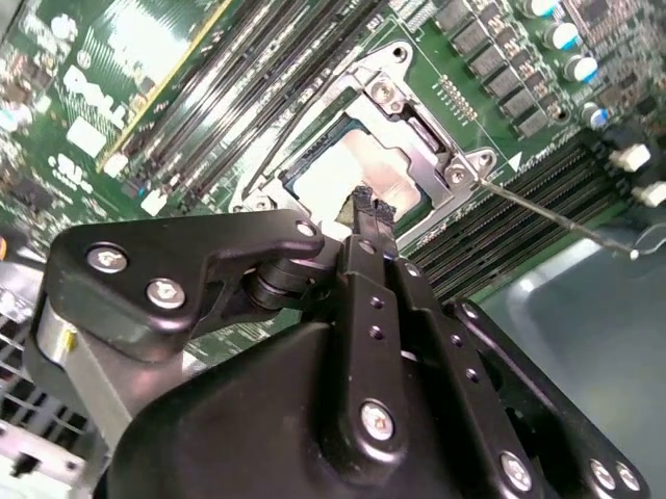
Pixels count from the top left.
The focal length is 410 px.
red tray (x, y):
Not found
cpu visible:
Yes
